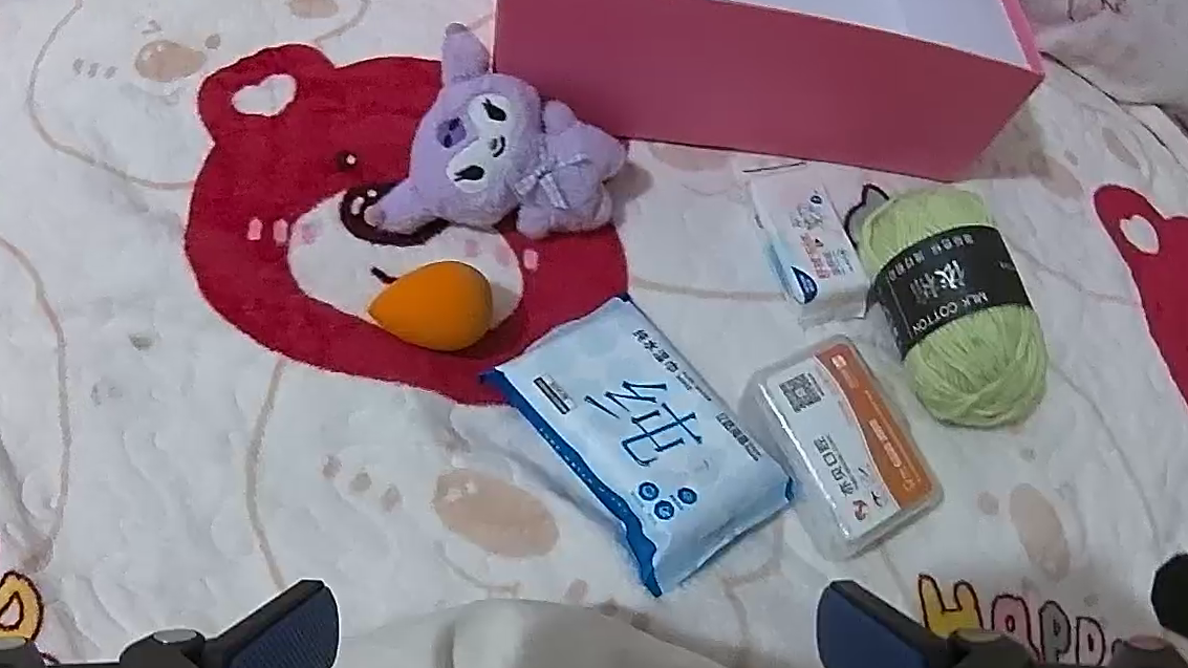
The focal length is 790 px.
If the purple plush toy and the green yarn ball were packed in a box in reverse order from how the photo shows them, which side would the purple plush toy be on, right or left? right
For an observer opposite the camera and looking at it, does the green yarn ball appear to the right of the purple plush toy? no
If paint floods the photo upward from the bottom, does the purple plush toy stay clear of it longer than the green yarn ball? yes
